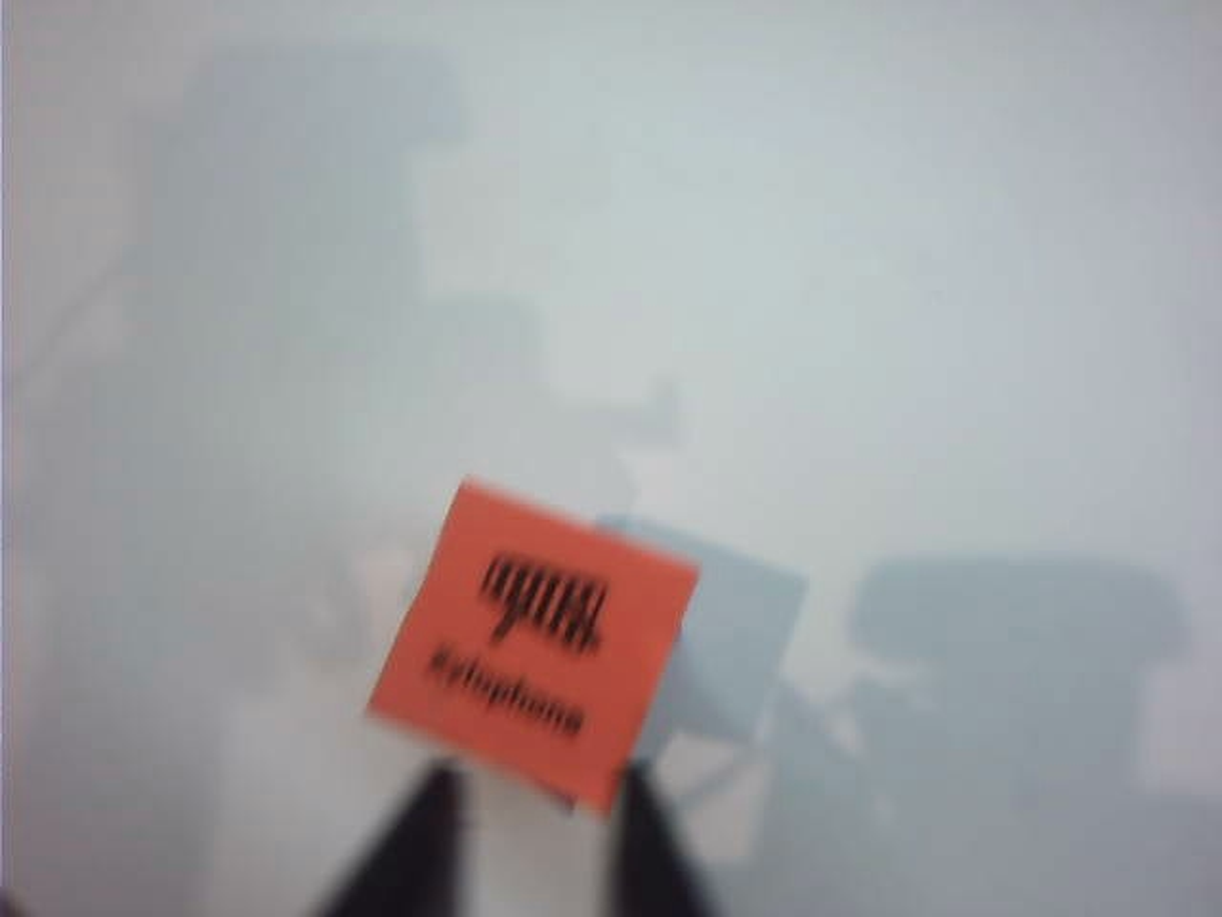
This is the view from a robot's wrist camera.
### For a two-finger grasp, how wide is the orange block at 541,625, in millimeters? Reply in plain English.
Side to side, the width of the orange block at 541,625 is about 49 millimeters.

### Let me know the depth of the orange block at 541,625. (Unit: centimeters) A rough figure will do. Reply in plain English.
Relative to the camera, the orange block at 541,625 sits at a depth of 16 centimeters.

